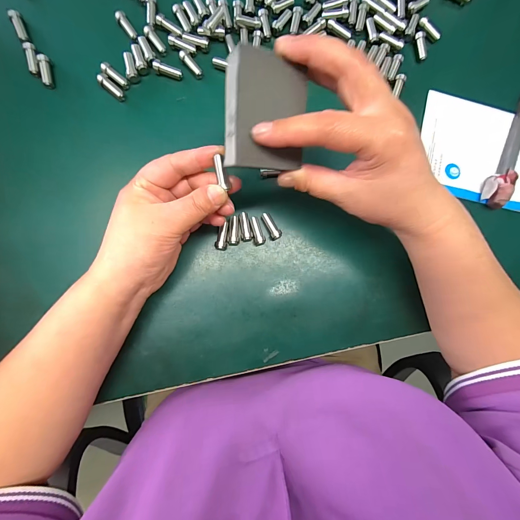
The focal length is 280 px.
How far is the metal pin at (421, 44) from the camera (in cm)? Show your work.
Opposite edges: (419, 31), (421, 61)
Real size ≈ 3.2 cm
Apparent size = sqrt((421 - 419)^2 + (61 - 31)^2) = 30 px
Distance from the camera = focal length * real size / apparent size = 280 * 3.2 / 30 = 29.9 cm
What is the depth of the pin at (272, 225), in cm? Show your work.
Opposite edges: (264, 212), (277, 239)
Real size ≈ 2.9 cm
Apparent size = sqrt((277 - 264)^2 + (239 - 212)^2) = 30 px
Distance from the camera = focal length * real size / apparent size = 280 * 2.9 / 30 = 27.1 cm
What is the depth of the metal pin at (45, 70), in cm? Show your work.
Opposite edges: (42, 53), (49, 87)
Real size ≈ 3.3 cm
Apparent size = sqrt((49 - 42)^2 + (87 - 53)^2) = 35 px
Distance from the camera = focal length * real size / apparent size = 280 * 3.3 / 35 = 26.4 cm
